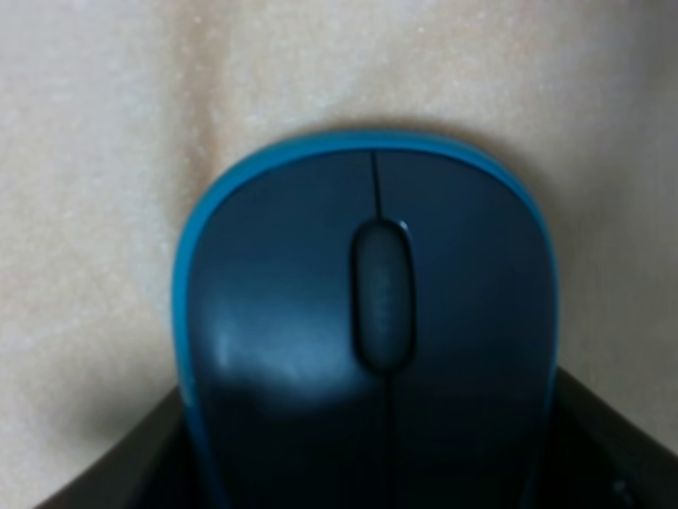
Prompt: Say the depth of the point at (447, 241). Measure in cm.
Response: Depth: 9.2 cm.

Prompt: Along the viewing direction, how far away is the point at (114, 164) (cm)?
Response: I'd say 10.5 cm.

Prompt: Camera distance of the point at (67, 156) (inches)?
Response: I'd estimate 4.1 in.

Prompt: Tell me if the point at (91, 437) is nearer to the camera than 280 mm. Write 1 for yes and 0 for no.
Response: 1

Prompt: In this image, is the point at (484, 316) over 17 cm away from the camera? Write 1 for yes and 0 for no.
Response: 0

